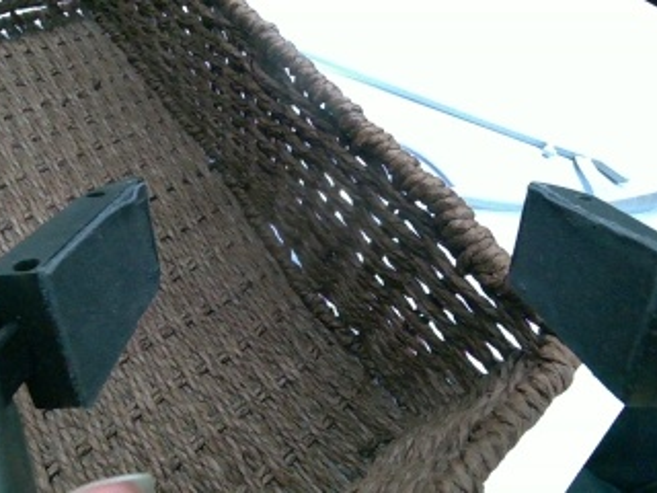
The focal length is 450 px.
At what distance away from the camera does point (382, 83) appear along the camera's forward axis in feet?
1.16

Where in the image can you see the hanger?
[479, 124]

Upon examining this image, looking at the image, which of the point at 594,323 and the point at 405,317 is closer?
the point at 594,323

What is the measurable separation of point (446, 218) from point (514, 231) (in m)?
0.18

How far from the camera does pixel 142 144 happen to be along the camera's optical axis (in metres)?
0.27

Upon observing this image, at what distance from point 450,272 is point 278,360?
10.9 cm

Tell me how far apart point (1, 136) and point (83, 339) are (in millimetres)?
254

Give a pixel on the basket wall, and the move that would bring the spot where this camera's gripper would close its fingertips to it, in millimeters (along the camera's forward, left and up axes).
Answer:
(368, 237), offset (64, -15, -1)

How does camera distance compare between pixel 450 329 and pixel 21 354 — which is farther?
pixel 450 329

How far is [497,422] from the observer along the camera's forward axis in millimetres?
104

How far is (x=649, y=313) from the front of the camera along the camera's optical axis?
0.07 meters

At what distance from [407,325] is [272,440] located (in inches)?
3.19

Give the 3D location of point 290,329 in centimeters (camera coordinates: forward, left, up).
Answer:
(22.7, 2.0, -4.2)

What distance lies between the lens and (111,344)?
0.08 m

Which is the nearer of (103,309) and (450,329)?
(103,309)

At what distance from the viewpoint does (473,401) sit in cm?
14.1

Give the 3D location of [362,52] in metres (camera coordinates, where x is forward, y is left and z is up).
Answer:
(0.369, -0.027, 0.160)

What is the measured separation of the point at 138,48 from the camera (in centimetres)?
28.9

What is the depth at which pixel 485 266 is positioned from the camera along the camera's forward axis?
0.13 meters
